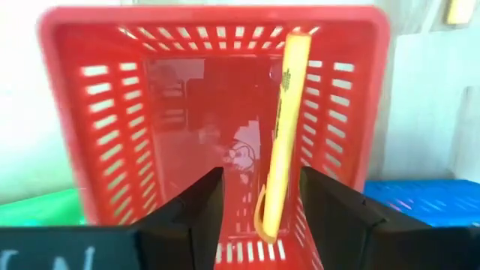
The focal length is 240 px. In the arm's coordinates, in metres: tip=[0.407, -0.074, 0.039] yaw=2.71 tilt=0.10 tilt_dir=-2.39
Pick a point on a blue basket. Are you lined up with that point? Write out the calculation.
Blue basket: at (440, 202)
Spot straight below the gripper: (256, 151)
Offset right in the image ≈ 0.101 m
Offset up in the image ≈ -0.024 m
Image right, in the arm's axes = (cos(yaw), sin(yaw)) = (cos(2.71), sin(2.71)) = (-0.908, 0.418)
Image up, in the arm's axes = (-sin(yaw), cos(yaw)) = (-0.418, -0.908)
Move = offset right × image right + offset up × image up = 0.101 × (-0.908, 0.418) + (-0.024) × (-0.418, -0.908) = (-0.082, 0.064) m
Target = tip + move = (0.407, -0.074) + (-0.082, 0.064) = (0.325, -0.010) m
Distance to move = √((-0.082)² + 0.064²) = 0.104 m
Lined up (within 0.02 m)? 0.104 ≥ 0.02, so no
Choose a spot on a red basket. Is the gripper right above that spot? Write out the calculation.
Red basket: at (166, 72)
Spot straight below the gripper: (256, 151)
Offset right in the image ≈ -0.050 m
Offset up in the image ≈ 0.046 m
Image right, in the arm's axes = (cos(yaw), sin(yaw)) = (cos(2.71), sin(2.71)) = (-0.908, 0.418)
Image up, in the arm's axes = (-sin(yaw), cos(yaw)) = (-0.418, -0.908)
Move = offset right × image right + offset up × image up = -0.050 × (-0.908, 0.418) + 0.046 × (-0.418, -0.908) = (0.026, -0.063) m
Target = tip + move = (0.407, -0.074) + (0.026, -0.063) = (0.433, -0.137) m
Distance to move = √(0.026² + (-0.063)²) = 0.068 m
Lined up (within 0.02 m)? 0.068 ≥ 0.02, so no
